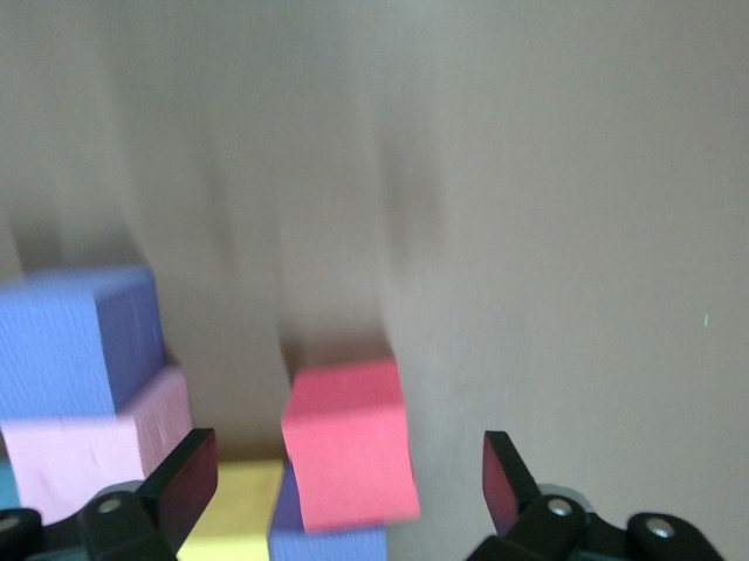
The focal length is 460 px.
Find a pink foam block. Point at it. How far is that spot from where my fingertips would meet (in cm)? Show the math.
Where the fingertips would meet: at (349, 456), depth ≈ 16.4 cm
Pink foam block: at (344, 427), depth ≈ 20.8 cm
Ahead = object depth − fingertip depth = 20.8 − 16.4 = 4.4 cm
Right of the fingertips ≈ -0.5 cm
Down from the fingertips ≈ 0.3 cm
Total distance = √(ahead² + right² + down²) = √(4.4² + (-0.5)² + 0.3²) = 4.4 cm
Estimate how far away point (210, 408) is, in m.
0.27
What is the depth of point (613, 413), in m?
0.28
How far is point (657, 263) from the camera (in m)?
0.26
